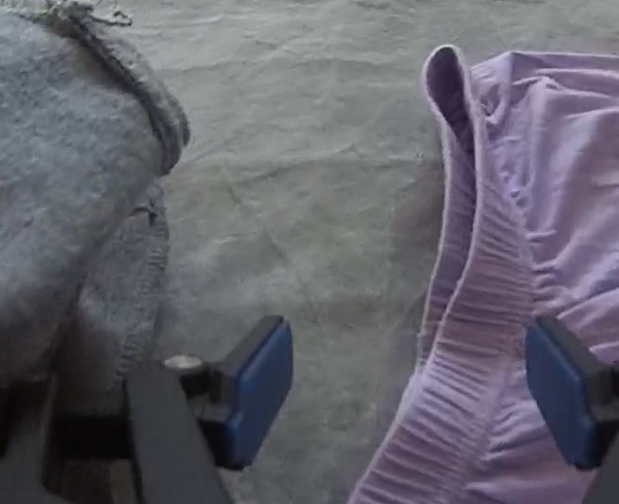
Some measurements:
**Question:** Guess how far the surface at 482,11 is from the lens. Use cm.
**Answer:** Approximately 31.3 centimeters.

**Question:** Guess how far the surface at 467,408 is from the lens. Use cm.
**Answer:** Roughly 17.5 centimeters from the viewpoint.

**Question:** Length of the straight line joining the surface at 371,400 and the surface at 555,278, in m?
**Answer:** approx 0.068 meters

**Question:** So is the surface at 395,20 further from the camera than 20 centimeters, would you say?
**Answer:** Yes

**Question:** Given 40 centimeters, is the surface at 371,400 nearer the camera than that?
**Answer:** Yes

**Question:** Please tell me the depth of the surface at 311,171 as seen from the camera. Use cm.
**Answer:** Around 25.6 centimeters.

